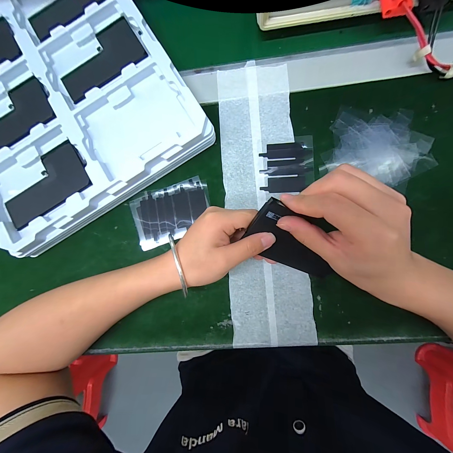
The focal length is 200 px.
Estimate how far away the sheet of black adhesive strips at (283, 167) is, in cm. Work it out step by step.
Endpoints: (296, 136), (296, 192)
Physical size ≈ 6.8 cm
Size in the image = 192 - 136 = 56 px
Distance = focal length * physical size / size in the image = 200 * 6.8 / 56 = 24.3 cm
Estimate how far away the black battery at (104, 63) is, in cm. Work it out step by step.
Endpoints: (63, 84), (135, 35)
Physical size ≈ 10.9 cm
Size in the image = sqrt((135 - 63)^2 + (84 - 35)^2) = 87 px
Distance = focal length * physical size / size in the image = 200 * 10.9 / 87 = 25.1 cm
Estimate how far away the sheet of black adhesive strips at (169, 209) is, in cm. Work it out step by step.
Endpoints: (135, 225), (209, 201)
Physical size ≈ 9.6 cm
Size in the image = sqrt((209 - 135)^2 + (225 - 201)^2) = 78 px
Distance = focal length * physical size / size in the image = 200 * 9.6 / 78 = 24.6 cm
